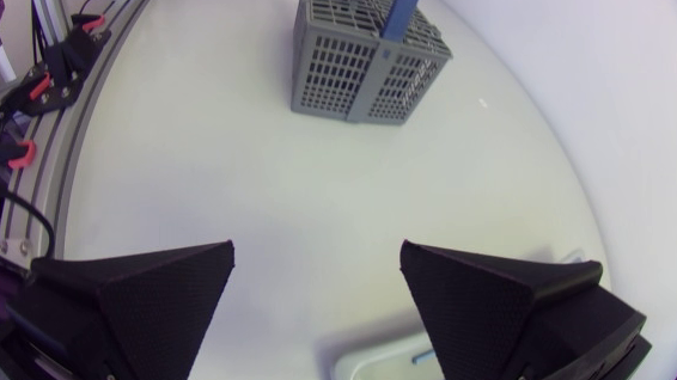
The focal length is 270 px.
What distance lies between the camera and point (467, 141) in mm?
361

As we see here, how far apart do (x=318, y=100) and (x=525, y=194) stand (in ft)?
1.11

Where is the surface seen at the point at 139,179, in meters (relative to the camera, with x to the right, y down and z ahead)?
(-0.190, -0.008, 0.209)

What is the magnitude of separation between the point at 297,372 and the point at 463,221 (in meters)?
0.23

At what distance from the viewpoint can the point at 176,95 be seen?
266 millimetres

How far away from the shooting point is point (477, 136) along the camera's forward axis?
1.235 feet

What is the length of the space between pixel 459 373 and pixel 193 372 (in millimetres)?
195

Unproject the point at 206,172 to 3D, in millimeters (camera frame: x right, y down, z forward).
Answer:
(-124, -16, 234)

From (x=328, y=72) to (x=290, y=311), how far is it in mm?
219

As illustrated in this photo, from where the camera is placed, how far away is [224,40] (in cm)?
33.4

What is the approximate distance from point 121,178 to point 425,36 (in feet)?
1.12

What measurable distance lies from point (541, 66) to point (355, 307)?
72.3cm

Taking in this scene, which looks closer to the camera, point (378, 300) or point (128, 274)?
point (128, 274)

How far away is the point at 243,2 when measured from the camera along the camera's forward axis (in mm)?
406

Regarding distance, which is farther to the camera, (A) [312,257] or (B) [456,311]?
(A) [312,257]

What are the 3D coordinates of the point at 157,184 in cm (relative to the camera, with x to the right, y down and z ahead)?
(-16.9, -0.3, 21.4)

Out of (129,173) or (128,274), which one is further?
(129,173)

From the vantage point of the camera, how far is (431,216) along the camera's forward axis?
280 millimetres

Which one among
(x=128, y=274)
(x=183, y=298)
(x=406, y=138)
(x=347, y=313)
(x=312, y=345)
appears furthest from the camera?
(x=406, y=138)

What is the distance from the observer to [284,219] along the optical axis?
236 mm

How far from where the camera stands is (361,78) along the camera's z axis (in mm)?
253

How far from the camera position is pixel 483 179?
333 mm

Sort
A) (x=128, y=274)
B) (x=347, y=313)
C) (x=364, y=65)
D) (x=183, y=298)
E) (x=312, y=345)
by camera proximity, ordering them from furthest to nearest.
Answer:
(x=364, y=65) > (x=347, y=313) > (x=312, y=345) > (x=183, y=298) > (x=128, y=274)
